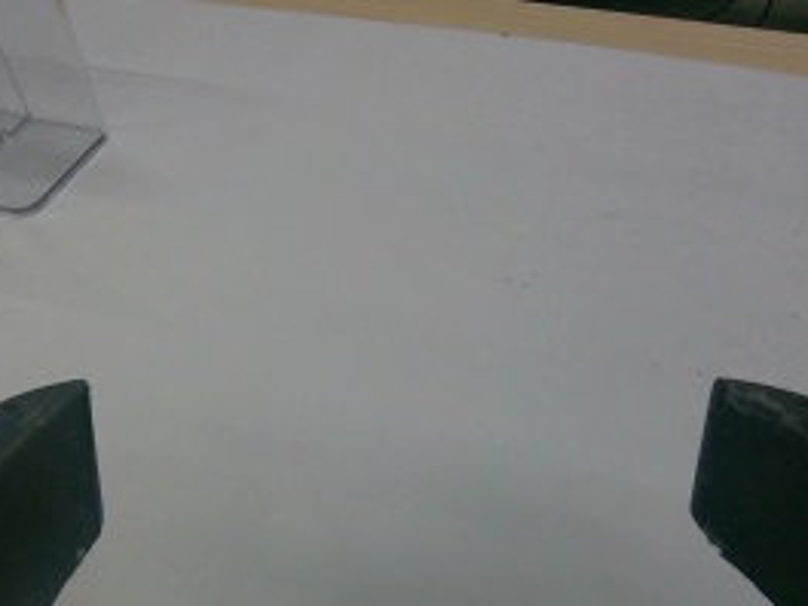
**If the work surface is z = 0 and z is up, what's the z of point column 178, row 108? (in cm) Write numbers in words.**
Zero centimetres.

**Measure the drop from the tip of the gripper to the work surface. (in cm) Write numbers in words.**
Six centimetres.

